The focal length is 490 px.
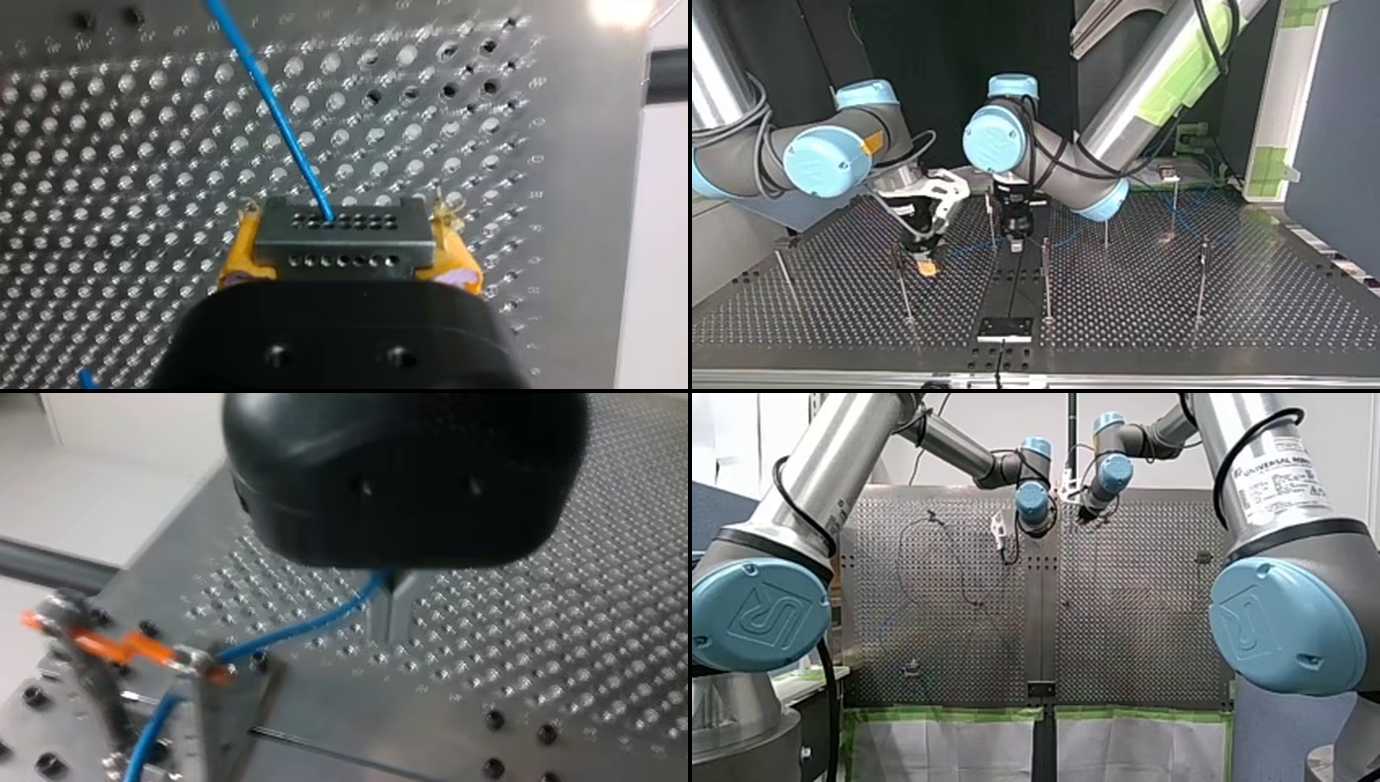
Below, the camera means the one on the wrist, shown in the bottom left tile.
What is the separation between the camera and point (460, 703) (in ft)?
0.961

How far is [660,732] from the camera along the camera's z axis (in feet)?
0.976

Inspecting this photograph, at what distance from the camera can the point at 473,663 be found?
0.317 metres

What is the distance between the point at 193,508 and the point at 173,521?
0.076ft

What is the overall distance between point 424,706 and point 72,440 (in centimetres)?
173.8

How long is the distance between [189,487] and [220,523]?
51.32 inches

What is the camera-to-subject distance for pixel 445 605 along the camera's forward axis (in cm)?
35.2

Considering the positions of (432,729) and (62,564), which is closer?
(432,729)

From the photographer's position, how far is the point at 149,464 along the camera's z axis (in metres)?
1.615

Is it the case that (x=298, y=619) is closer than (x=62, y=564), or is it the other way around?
(x=298, y=619)

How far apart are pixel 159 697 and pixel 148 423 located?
4.834ft

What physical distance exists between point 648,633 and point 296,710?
0.862 feet

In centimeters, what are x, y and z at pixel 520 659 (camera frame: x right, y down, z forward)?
(11.2, 3.8, 32.6)

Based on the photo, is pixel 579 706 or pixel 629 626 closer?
pixel 579 706

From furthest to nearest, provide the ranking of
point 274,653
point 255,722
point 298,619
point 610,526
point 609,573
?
point 610,526 > point 609,573 > point 298,619 > point 274,653 > point 255,722

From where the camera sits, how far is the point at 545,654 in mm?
331

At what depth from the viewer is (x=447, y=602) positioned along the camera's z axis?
1.162 ft

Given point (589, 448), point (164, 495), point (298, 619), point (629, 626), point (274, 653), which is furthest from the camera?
point (164, 495)

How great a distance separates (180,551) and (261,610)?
0.082 meters

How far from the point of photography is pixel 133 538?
1378mm

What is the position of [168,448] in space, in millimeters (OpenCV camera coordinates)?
(-572, -485, 1559)

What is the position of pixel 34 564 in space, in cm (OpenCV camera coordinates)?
(-23.4, -2.9, 36.8)

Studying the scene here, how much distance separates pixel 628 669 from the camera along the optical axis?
1.085 feet
